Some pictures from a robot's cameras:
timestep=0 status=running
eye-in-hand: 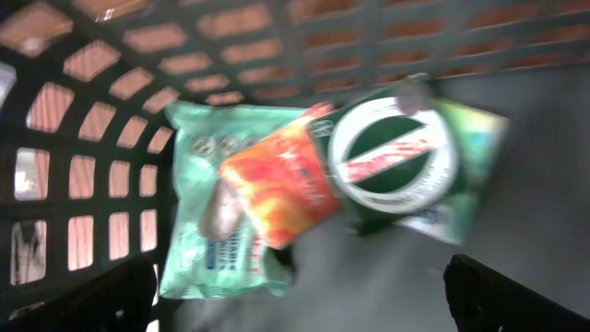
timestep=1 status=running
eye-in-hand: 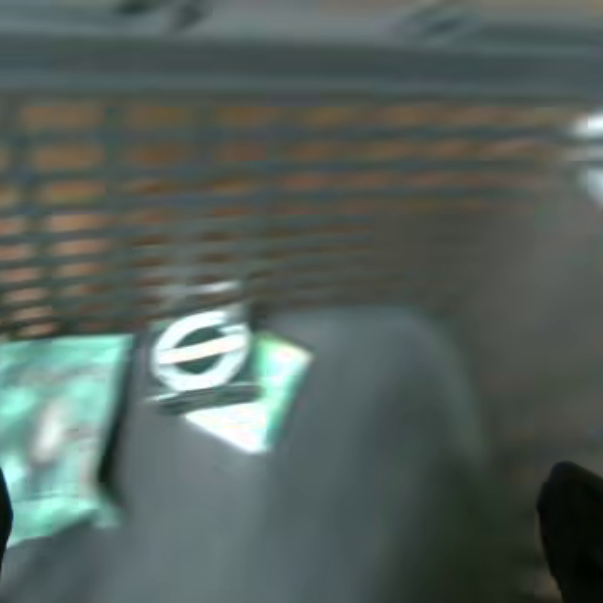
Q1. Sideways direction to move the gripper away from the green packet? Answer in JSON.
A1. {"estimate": "right"}

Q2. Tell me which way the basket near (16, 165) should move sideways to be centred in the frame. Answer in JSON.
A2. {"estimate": "right"}

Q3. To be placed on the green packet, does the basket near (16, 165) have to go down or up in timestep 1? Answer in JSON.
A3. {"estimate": "down"}

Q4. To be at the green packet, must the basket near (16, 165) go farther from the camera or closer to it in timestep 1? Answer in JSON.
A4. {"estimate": "farther"}

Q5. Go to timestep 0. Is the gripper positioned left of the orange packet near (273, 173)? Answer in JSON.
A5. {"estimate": false}

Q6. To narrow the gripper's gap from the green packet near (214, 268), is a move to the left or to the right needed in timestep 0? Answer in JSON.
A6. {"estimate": "left"}

